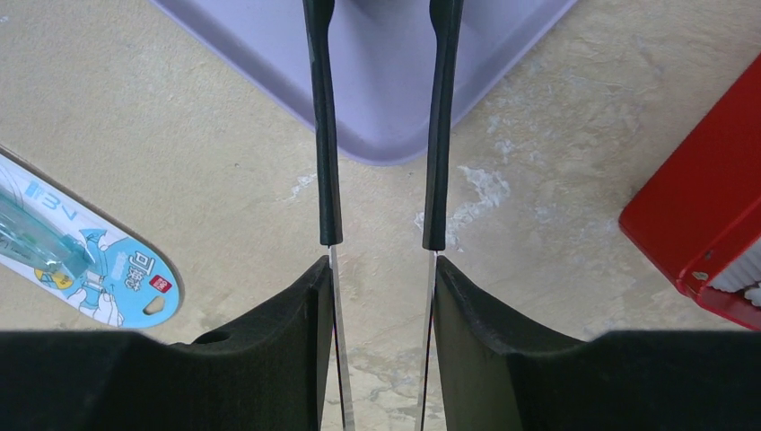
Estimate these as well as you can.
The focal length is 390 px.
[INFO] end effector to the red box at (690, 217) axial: 3.1 centimetres.
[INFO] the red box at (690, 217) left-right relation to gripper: Right.
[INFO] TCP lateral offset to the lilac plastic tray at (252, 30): 5.9 centimetres to the left.
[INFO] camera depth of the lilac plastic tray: 17.2 centimetres.
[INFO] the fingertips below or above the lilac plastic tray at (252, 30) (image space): Below.
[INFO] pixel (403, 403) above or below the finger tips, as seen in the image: Below.
